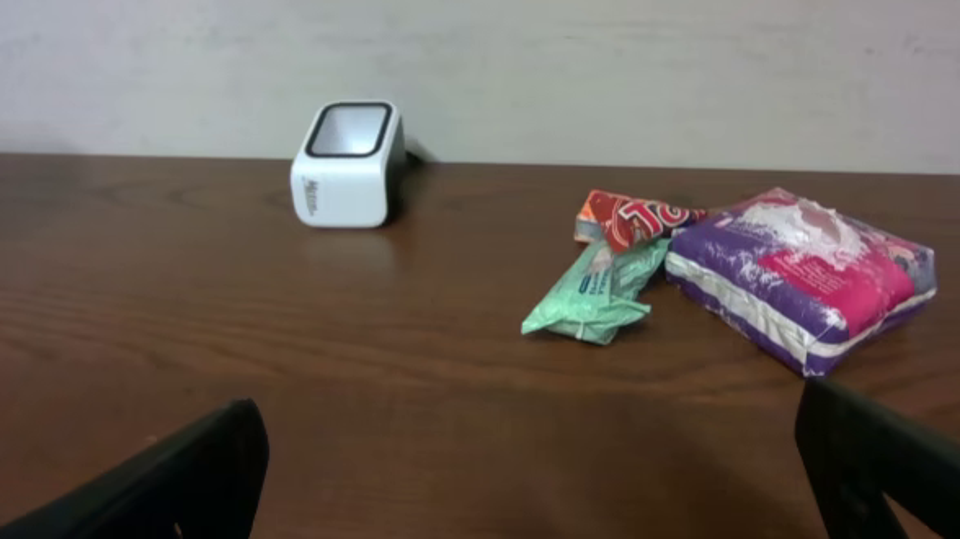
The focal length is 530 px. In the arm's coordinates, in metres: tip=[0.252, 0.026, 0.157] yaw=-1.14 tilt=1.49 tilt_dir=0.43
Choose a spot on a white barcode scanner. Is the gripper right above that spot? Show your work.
White barcode scanner: pixel (350, 162)
Where the gripper would land: below the image
Offset right in the image ~ -0.156 m
Offset up in the image ~ 0.386 m
Image right, in the arm's axes = (cos(yaw), sin(yaw)) = (cos(-1.14), sin(-1.14)) = (0.418, -0.909)
Image up, in the arm's axes = (-sin(yaw), cos(yaw)) = (0.909, 0.418)
Move = offset right * image right + offset up * image up = -0.156 * (0.418, -0.909) + 0.386 * (0.909, 0.418) = (0.286, 0.303) m
New position = tip + move = (0.252, 0.026) + (0.286, 0.303) = (0.538, 0.329) m
Length of the move = sqrt(0.286**2 + 0.303**2) = 0.417 m
Lined up (within 0.02 m)? 0.417 >= 0.02, so no
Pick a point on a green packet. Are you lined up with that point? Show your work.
Green packet: pixel (590, 307)
Where the gripper would land: below the image
Offset right in the image ~ 0.042 m
Offset up in the image ~ 0.212 m
Image right, in the arm's axes = (cos(yaw), sin(yaw)) = (cos(-1.14), sin(-1.14)) = (0.418, -0.909)
Image up, in the arm's axes = (-sin(yaw), cos(yaw)) = (0.909, 0.418)
Move = offset right * image right + offset up * image up = 0.042 * (0.418, -0.909) + 0.212 * (0.909, 0.418) = (0.210, 0.050) m
New position = tip + move = (0.252, 0.026) + (0.210, 0.050) = (0.462, 0.076) m
Length of the move = sqrt(0.210**2 + 0.050**2) = 0.216 m
Lined up (within 0.02 m)? 0.216 >= 0.02, so no
